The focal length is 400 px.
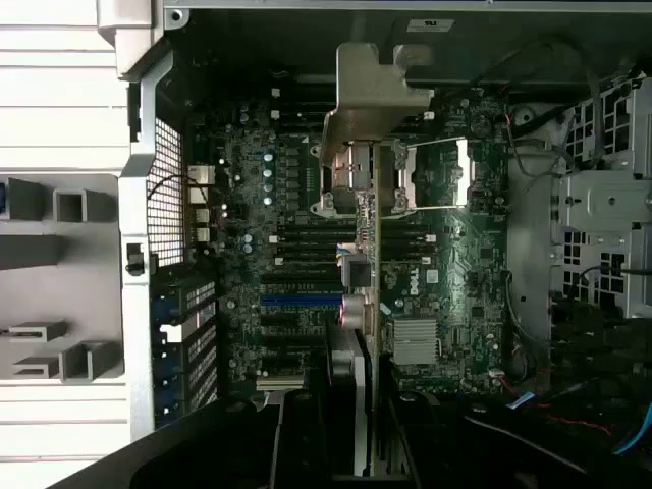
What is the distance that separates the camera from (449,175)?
390mm

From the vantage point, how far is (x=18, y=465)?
41.4cm

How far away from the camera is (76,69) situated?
397 mm

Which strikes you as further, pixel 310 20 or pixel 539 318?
pixel 539 318

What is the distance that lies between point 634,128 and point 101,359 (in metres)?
0.508

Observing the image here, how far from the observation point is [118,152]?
1.315 feet

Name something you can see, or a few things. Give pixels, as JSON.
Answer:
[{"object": "gpu", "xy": [363, 254]}]

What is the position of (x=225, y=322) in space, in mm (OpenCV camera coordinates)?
(-97, 72, 393)

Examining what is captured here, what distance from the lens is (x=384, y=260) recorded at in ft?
1.278

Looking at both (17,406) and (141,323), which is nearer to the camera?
(141,323)

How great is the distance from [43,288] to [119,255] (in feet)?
0.277

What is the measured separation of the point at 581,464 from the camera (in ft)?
0.253

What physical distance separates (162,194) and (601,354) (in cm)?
37.4

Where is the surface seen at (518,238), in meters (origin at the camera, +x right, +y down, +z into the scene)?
(0.196, -0.011, 0.406)

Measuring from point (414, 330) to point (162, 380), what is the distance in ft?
0.753

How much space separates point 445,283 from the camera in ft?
1.294

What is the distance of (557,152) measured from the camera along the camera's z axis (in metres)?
0.396

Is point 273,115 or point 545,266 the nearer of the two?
point 273,115
